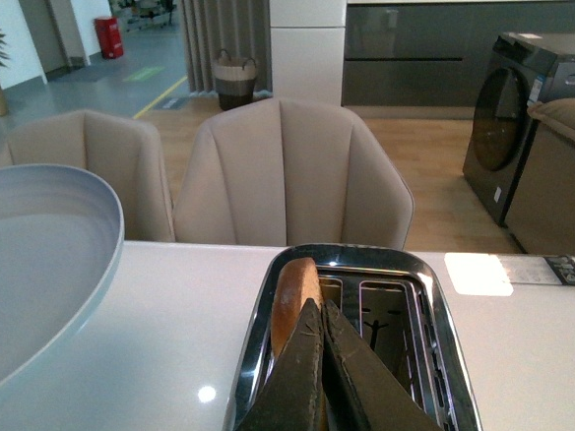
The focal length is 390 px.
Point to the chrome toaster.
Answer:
[445,330]

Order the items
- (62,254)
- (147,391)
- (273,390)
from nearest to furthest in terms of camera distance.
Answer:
(273,390) < (62,254) < (147,391)

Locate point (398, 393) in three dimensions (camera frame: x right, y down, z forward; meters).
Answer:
(0.019, 0.031, 0.067)

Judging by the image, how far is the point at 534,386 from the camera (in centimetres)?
46.6

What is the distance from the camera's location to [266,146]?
85.1 cm

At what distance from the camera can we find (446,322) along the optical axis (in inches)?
11.63

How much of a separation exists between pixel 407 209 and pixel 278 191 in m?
0.279

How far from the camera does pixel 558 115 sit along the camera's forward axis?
1.605 m

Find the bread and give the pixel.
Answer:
(295,289)

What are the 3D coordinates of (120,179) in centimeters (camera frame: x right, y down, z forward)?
(-35.0, -7.5, 82.2)

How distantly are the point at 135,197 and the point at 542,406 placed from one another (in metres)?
0.752

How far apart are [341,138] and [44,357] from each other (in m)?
0.751

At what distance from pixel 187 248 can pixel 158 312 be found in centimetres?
16.9

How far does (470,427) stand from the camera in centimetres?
22.4

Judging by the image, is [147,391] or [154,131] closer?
[147,391]

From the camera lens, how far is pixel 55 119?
84.0cm

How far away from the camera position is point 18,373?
6.12 inches

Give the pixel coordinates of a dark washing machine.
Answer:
(508, 112)

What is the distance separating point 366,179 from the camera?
83.8cm

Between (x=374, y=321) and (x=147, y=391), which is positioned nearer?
(x=374, y=321)
